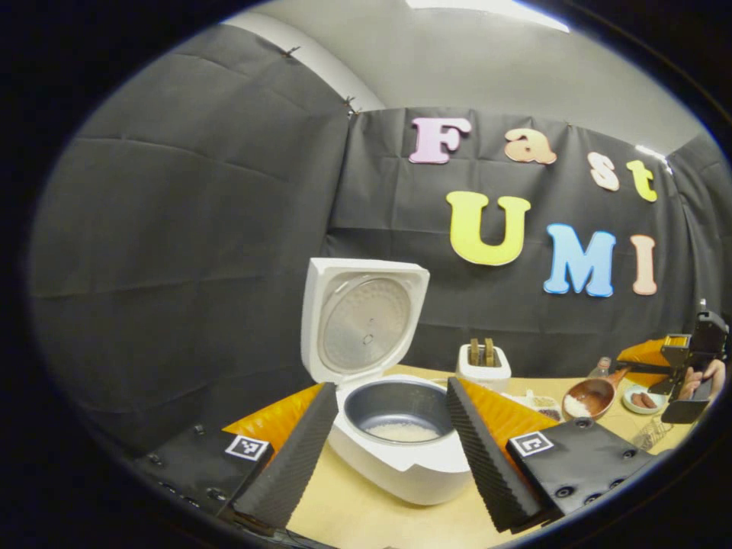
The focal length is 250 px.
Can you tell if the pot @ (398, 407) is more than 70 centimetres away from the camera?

No.

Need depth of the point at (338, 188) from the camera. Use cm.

About 109.8 centimetres.

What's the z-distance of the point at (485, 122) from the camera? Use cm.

About 87.6 centimetres.

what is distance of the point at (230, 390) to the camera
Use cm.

About 64.4 centimetres.

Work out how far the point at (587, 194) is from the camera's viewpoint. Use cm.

About 68.6 centimetres.

